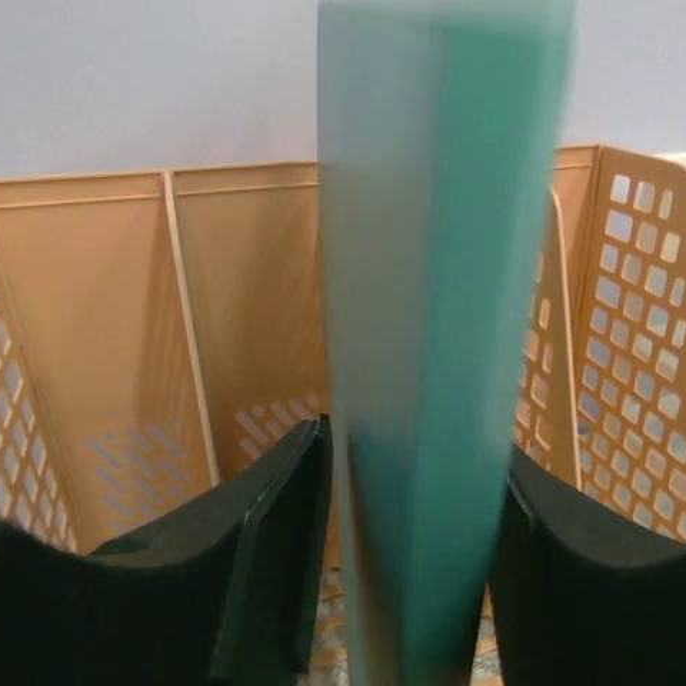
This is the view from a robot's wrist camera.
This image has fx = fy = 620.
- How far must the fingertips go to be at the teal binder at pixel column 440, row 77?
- The separation between the fingertips and the teal binder at pixel column 440, row 77 measures 10.0 cm.
